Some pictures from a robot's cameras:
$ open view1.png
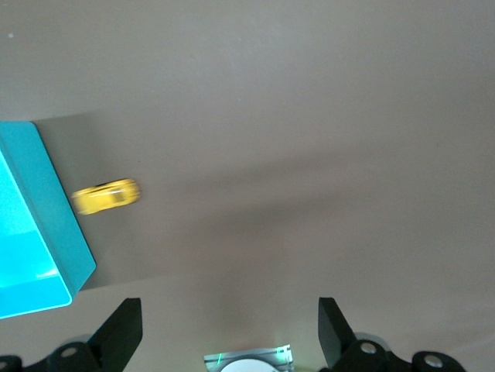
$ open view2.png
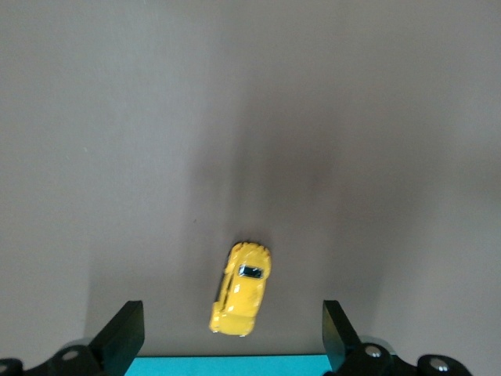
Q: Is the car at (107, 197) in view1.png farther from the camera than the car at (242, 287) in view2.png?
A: yes
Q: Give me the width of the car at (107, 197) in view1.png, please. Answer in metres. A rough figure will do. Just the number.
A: 0.05
